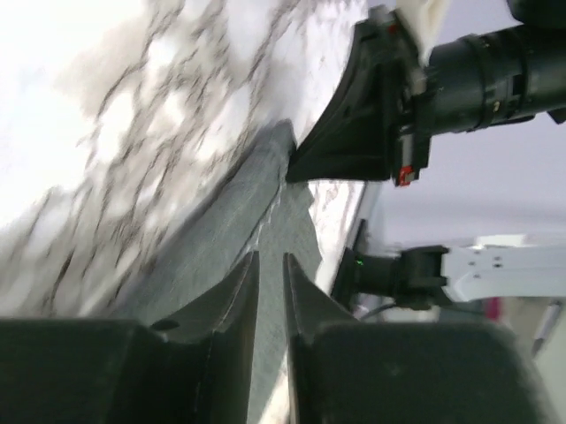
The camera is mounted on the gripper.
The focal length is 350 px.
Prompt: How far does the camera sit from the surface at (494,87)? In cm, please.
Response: 20.3 cm

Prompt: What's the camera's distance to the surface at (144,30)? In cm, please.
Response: 15.3 cm

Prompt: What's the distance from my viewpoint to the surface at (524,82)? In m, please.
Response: 0.202 m

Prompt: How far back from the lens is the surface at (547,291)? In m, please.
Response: 0.399 m

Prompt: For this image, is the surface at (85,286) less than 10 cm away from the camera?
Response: no

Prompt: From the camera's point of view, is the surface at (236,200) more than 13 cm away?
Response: yes

